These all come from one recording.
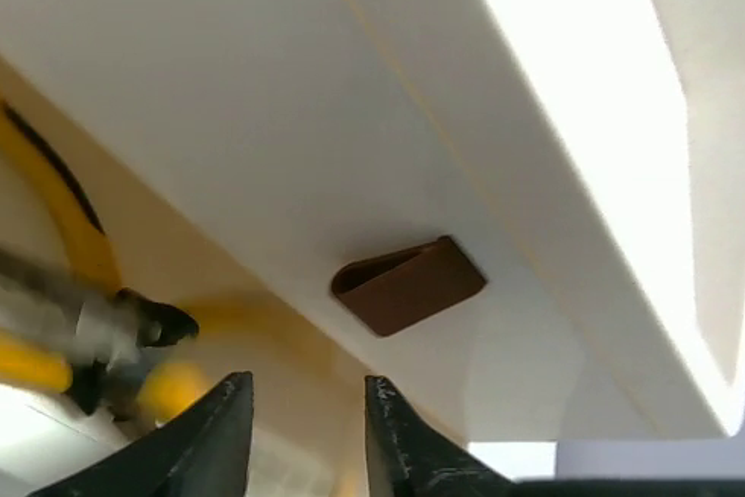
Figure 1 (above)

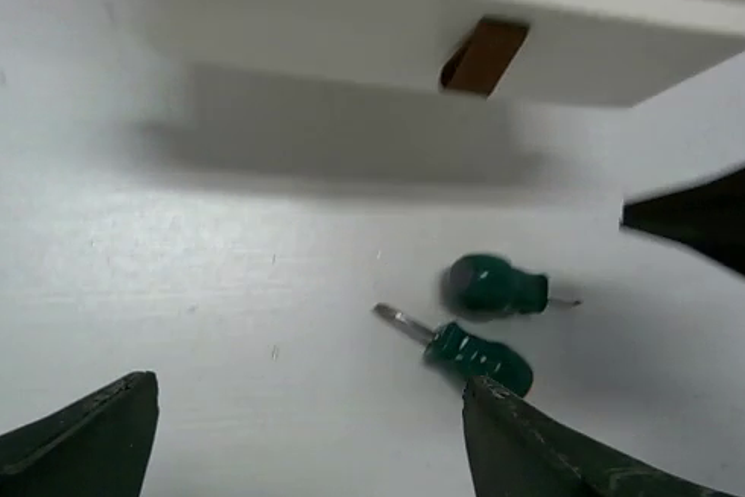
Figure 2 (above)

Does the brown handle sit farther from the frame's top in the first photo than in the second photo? yes
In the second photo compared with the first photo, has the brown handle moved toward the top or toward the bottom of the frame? toward the top
